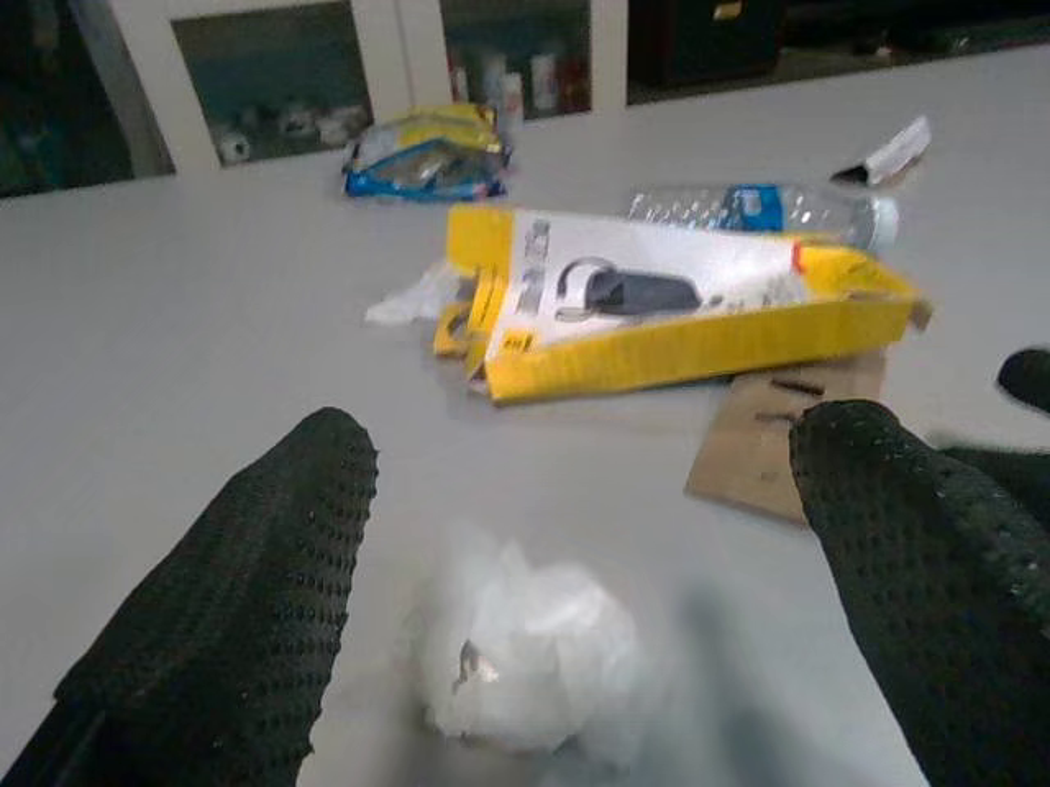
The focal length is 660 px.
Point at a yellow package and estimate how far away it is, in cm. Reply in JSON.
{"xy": [588, 304], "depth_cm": 33.1}
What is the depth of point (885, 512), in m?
0.076
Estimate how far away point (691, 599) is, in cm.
20.6
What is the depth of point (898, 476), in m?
0.074
